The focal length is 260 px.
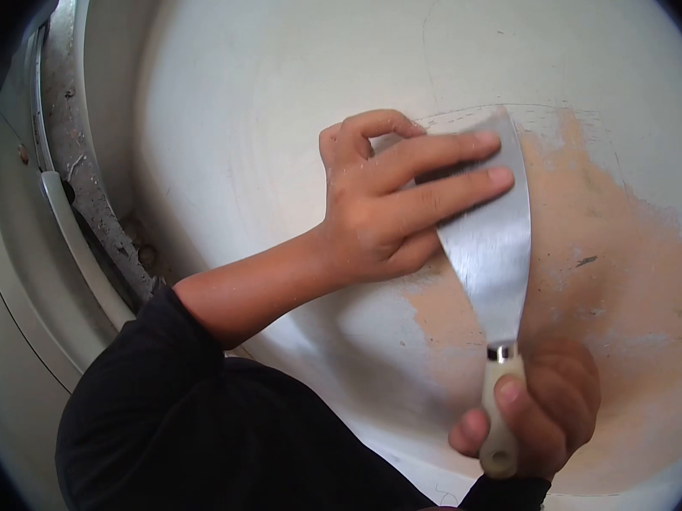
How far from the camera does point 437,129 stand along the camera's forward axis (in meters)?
0.142

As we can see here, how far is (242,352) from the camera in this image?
3.937 ft

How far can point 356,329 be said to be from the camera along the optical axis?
371mm

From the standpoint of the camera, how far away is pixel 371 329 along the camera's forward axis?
1.123 feet

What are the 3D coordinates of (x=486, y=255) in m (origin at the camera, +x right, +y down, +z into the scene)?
(0.075, -0.001, 0.121)

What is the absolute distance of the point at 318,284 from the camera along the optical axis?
21.0 centimetres

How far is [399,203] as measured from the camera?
13.2 centimetres

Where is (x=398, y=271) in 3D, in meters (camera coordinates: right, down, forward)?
(0.037, 0.010, 0.165)

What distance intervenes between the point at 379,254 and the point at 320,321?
0.964 feet

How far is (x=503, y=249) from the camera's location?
0.115m

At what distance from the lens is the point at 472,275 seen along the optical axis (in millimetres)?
127

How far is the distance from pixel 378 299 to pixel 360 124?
0.661 feet

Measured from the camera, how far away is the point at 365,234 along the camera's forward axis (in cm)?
14.3

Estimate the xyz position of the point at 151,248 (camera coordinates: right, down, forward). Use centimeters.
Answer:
(-99.9, -4.8, 112.4)

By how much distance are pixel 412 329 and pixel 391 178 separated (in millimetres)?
210

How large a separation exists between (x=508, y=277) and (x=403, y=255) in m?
0.066
